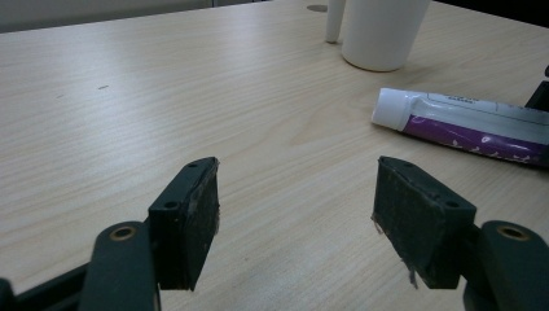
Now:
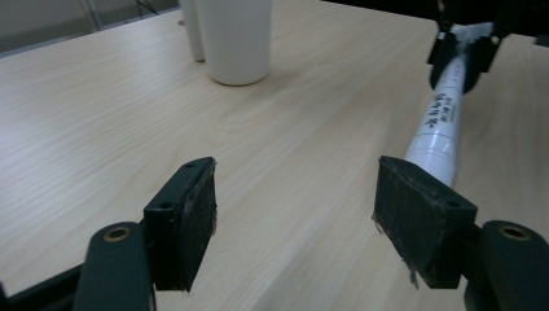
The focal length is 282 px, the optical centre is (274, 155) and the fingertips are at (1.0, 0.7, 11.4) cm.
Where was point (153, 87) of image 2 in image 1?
[281, 58]
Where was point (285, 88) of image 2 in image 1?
[422, 82]
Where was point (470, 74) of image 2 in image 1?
out of view
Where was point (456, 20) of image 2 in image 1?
out of view
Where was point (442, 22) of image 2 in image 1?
out of view
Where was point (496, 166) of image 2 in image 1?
out of view
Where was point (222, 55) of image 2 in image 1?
[363, 39]
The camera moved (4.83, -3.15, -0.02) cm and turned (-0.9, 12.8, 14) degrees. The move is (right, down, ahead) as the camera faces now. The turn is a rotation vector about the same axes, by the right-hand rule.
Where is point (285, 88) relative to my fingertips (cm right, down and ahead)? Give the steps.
Same point in image 1: (422, 82)
Lens distortion: small
With the camera's turn undone = (422, 82) rotated by (0.9, -12.8, -14) degrees = (330, 59)
Disparity in x = 330 - 285 = 45 px
Pixels from centre = 330 - 274 = 56 px
Depth = (focal length * move right - pixels from centre * move ahead) / disparity = (282 * 4.83 - 56 * (-0.02)) / 45 = (1362.06 - (-1.12)) / 45 = 1363.18 / 45 = 30.3 cm
Right of the camera = (x - centre x) * depth / focal length = (285 - 274) * 30.3 / 282 = 1.2 cm
Down from the camera = (y - centre y) * depth / focal length = (88 - 155) * 30.3 / 282 = -7.2 cm
From the fingertips = (right, down, depth) - fingertips = (1.2, -7.2, 30.3) - (1.0, 0.7, 11.4) = (0.2, -7.9, 18.9) cm
Between the fingers? no
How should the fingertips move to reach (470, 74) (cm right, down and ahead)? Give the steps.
Same point in image 1: out of view, so can't triangulate
Depth ≈ 20.9 cm
Right of the camera ≈ 14.7 cm
Down from the camera ≈ -6.1 cm
From the fingertips = (right, down, depth) - fingertips = (14.7, -6.1, 20.9) - (1.0, 0.7, 11.4) = (13.7, -6.8, 9.5) cm
Between the fingers? no
